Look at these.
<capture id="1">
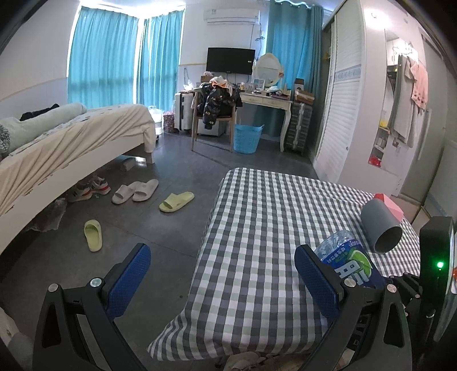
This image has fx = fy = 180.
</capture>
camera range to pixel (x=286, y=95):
193 cm
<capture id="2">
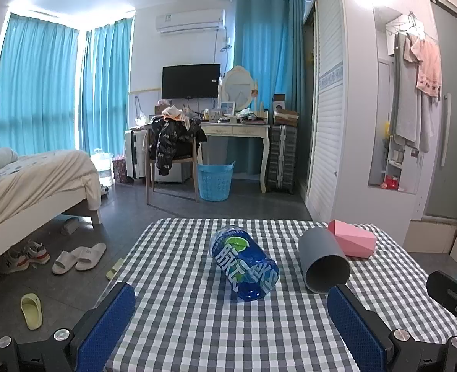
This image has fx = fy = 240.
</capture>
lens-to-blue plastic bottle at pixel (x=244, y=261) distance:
29 cm
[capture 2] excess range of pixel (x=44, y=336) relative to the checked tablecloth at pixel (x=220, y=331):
35 cm
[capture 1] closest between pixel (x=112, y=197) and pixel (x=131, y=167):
pixel (x=112, y=197)
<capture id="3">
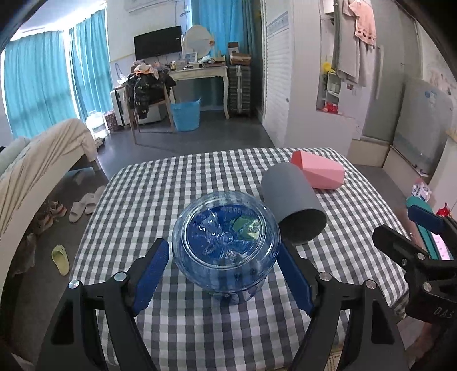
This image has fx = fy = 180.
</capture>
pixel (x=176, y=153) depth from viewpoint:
150 cm
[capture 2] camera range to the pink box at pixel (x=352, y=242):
38 cm
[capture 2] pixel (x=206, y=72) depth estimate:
260 cm
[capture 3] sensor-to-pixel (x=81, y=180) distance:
128 cm
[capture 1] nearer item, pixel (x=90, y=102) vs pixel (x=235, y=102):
pixel (x=235, y=102)
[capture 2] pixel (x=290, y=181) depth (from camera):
243 cm
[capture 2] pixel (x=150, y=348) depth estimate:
21 cm
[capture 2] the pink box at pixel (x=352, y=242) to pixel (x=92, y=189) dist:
162 cm
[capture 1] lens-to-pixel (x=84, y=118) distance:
89 cm
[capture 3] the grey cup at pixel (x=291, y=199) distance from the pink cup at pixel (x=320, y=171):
12 cm
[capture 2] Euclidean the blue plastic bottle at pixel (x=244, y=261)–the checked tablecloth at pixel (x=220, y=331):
9 cm
